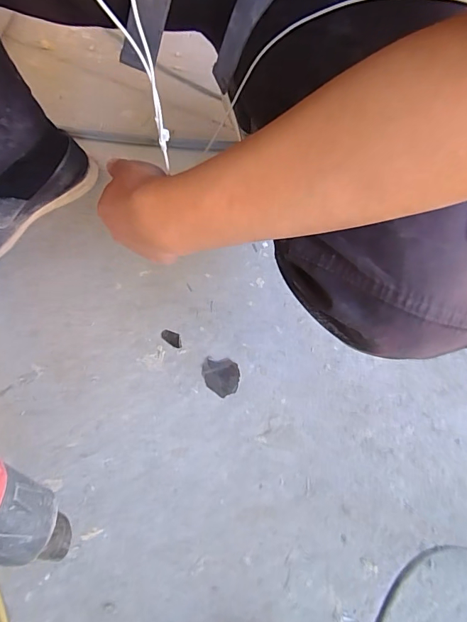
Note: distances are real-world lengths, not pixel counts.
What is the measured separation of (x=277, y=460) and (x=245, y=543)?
0.289 ft

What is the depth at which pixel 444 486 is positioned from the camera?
0.464 meters

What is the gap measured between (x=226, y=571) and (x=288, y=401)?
183 millimetres

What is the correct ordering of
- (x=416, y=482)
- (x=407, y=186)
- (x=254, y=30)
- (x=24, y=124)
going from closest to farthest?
(x=407, y=186)
(x=254, y=30)
(x=24, y=124)
(x=416, y=482)

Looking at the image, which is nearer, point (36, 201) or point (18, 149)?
point (18, 149)

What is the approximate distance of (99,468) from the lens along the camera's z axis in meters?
0.466

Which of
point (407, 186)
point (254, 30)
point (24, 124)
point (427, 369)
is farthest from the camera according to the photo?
point (427, 369)

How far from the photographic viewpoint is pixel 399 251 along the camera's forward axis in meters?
0.236

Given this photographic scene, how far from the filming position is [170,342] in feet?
1.701

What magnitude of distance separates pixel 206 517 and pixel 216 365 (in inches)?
6.44

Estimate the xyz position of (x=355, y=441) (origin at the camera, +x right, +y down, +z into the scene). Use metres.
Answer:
(0.136, 0.145, 0.479)

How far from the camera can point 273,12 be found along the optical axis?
0.312 m

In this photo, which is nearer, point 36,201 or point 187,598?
point 187,598

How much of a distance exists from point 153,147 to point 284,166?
47.2cm

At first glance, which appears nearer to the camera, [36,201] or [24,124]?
[24,124]

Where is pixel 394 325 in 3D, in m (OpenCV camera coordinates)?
(0.092, 0.008, 0.243)

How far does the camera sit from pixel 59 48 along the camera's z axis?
704 millimetres

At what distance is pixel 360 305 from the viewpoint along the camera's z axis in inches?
9.87

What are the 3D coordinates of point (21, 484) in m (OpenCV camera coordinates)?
(-0.153, 0.124, 0.296)

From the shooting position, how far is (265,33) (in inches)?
12.64

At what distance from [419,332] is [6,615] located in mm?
467

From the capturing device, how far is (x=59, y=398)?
1.608ft

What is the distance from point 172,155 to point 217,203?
41.5 centimetres
